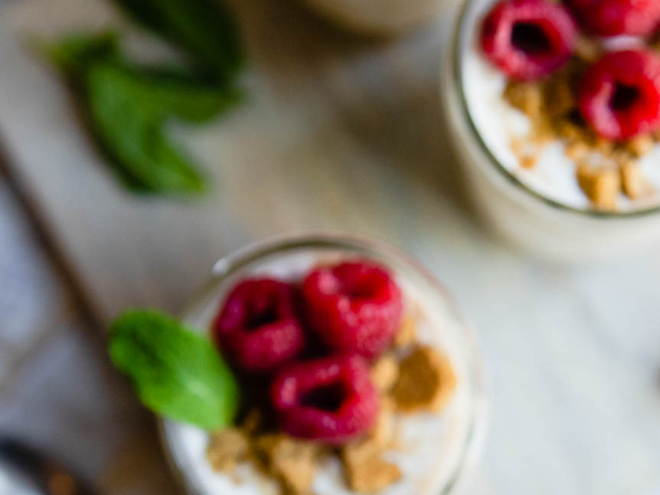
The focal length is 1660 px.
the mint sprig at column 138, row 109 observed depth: 392 mm
